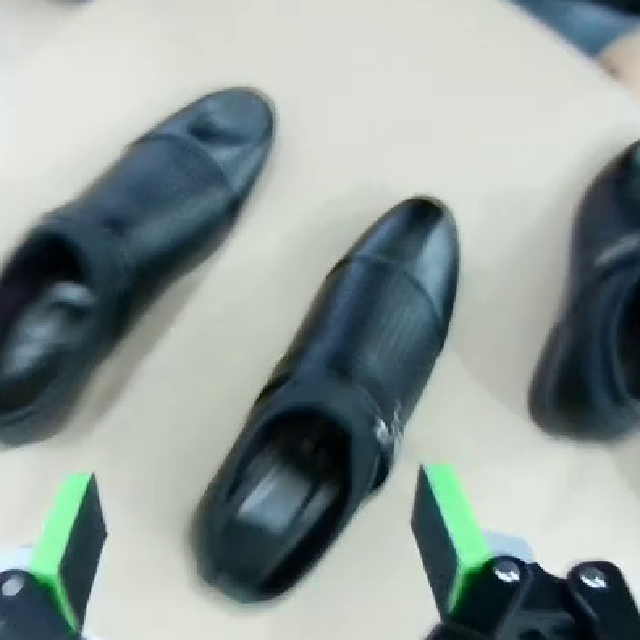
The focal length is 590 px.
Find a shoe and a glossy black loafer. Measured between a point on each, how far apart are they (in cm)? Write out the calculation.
Shoe: at (315, 448), depth ≈ 28.3 cm
Glossy black loafer: at (616, 351), depth ≈ 29.8 cm
Offset across the image ≈ 18.8 cm
Depth offset = 29.8 - 28.3 = 1.5 cm
Total distance = sqrt(offset across the image^2 + depth offset^2) = sqrt(18.8^2 + 1.5^2) = 18.9 cm
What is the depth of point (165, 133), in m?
0.343
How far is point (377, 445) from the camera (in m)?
0.275
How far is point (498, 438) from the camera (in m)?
0.361
